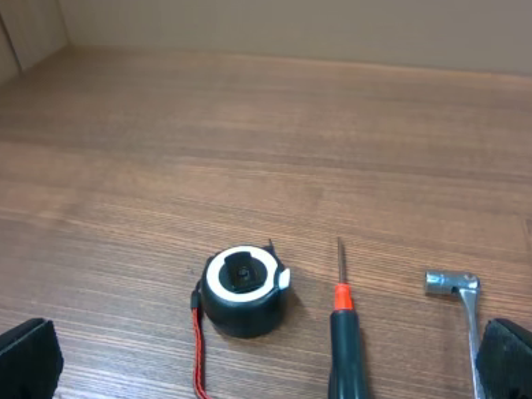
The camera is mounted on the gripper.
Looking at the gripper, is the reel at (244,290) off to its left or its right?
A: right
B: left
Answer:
B
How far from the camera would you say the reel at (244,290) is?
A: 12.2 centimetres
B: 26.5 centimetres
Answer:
B
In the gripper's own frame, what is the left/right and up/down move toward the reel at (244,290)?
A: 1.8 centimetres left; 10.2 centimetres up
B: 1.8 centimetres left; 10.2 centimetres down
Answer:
B
